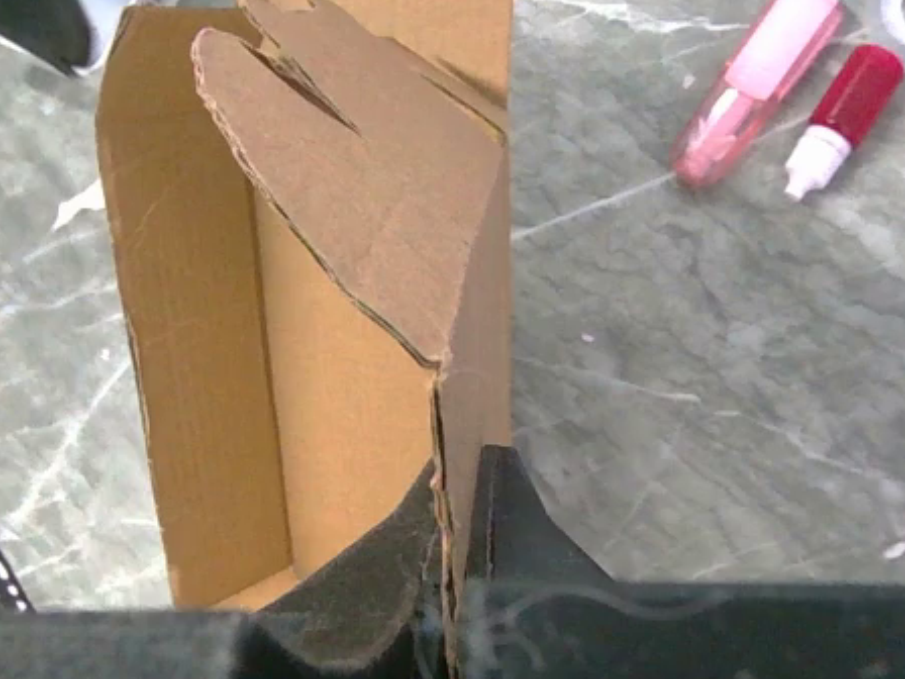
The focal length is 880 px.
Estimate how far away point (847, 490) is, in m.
0.299
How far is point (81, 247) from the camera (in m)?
0.398
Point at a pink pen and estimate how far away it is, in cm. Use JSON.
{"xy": [792, 29], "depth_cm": 32.0}
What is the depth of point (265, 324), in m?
0.281
